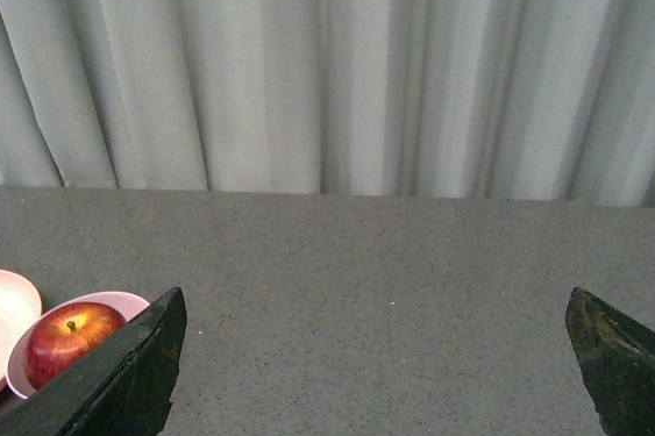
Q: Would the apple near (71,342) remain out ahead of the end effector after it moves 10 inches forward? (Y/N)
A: N.
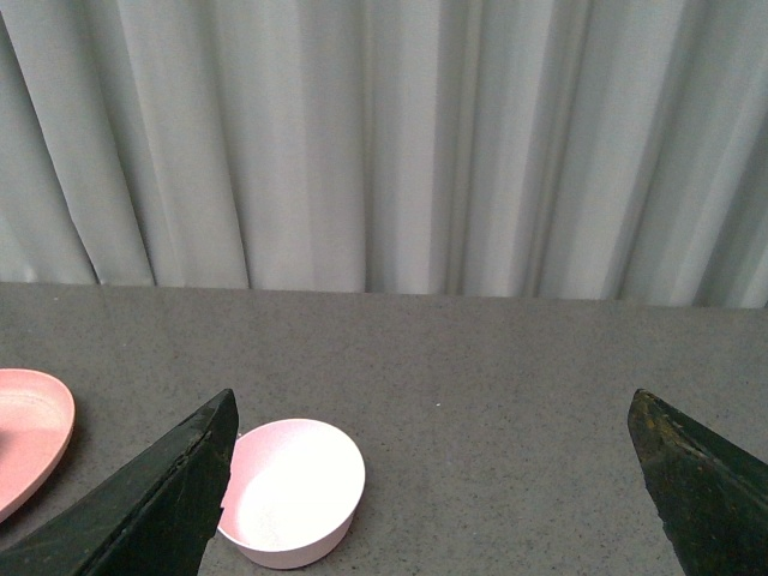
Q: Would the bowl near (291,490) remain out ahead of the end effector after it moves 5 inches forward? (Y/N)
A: Y.
